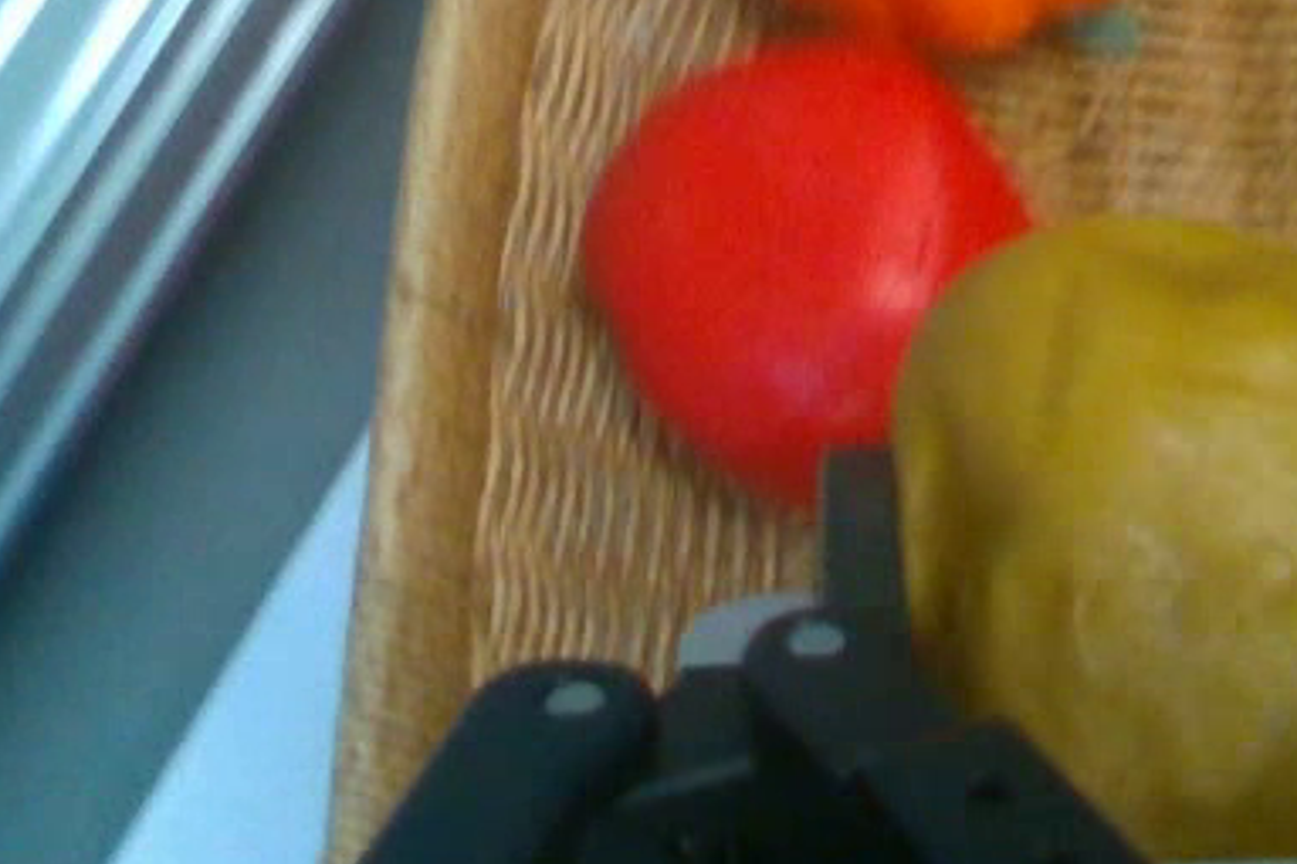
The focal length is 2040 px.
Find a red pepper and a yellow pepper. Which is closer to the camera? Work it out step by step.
Red pepper: at (777, 225), depth ≈ 30.4 cm
Yellow pepper: at (1197, 557), depth ≈ 15.0 cm
Comparison: 15.0 < 30.4
Closer to the camera: yellow pepper
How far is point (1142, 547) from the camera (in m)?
0.151
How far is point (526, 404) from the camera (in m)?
0.332
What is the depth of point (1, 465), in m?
0.433
